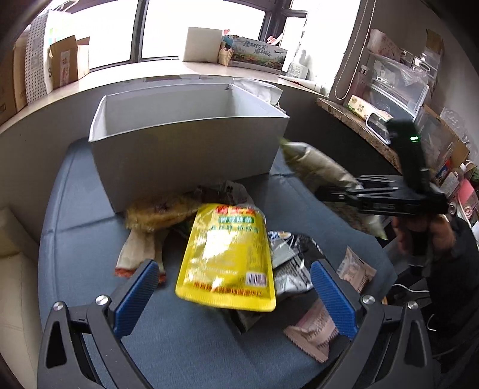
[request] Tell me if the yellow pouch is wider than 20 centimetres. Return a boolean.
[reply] false
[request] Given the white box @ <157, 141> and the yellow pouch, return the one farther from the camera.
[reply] the white box
